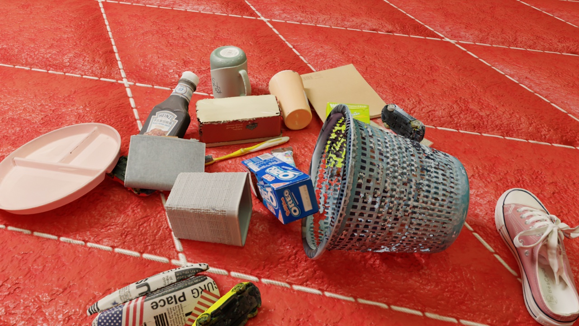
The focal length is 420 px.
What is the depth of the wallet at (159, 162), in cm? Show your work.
Edge pixels: (126, 163), (204, 163)
True span ~ 13.6 cm
Apparent span = 204 - 126 = 78 px
Depth = focal length * true span / apparent span = 420 * 13.6 / 78 = 73.2 cm
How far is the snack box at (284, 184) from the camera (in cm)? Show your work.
Edge pixels: (266, 152), (292, 221)
True span ~ 11.4 cm
Apparent span = sqrt((292 - 266)**2 + (221 - 152)**2) = 74 px
Depth = focal length * true span / apparent span = 420 * 11.4 / 74 = 64.7 cm
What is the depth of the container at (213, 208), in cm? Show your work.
Edge pixels: (165, 208), (252, 208)
True span ~ 13.6 cm
Apparent span = 252 - 165 = 87 px
Depth = focal length * true span / apparent span = 420 * 13.6 / 87 = 65.7 cm
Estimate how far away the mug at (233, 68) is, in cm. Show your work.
Edge pixels: (230, 45), (230, 97)
True span ~ 11.5 cm
Apparent span = 97 - 45 = 52 px
Depth = focal length * true span / apparent span = 420 * 11.5 / 52 = 92.9 cm
